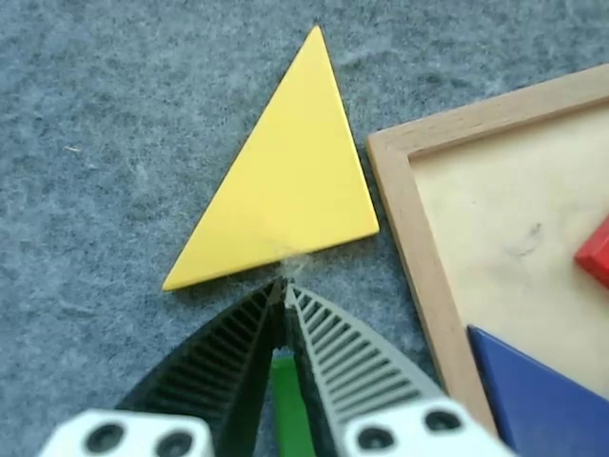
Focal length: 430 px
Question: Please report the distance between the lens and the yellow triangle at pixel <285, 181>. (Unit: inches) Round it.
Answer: 5 in

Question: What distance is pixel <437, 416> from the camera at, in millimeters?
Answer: 73 mm

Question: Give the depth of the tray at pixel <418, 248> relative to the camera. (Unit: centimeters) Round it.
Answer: 13 cm

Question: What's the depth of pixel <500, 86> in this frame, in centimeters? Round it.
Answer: 14 cm

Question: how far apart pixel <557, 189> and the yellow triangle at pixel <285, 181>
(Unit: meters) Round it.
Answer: 0.08 m

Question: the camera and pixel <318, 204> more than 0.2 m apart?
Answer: no

